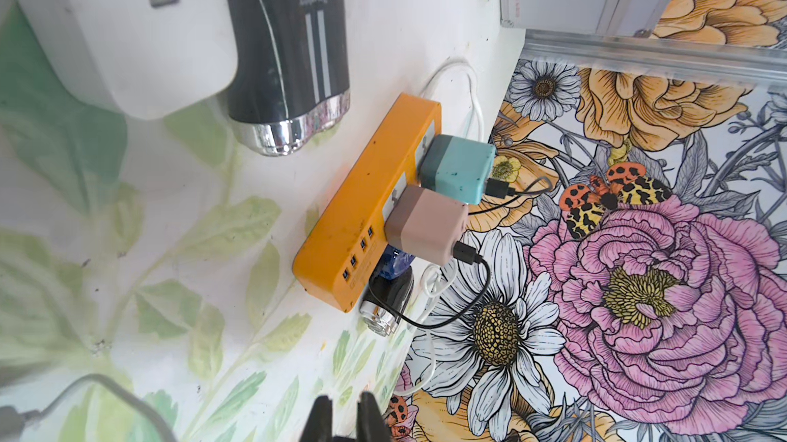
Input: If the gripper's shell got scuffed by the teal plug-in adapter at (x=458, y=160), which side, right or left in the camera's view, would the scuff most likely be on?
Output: Right.
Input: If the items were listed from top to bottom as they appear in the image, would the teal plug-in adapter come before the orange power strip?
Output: Yes.
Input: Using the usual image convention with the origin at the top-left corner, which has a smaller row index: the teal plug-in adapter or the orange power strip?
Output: The teal plug-in adapter.
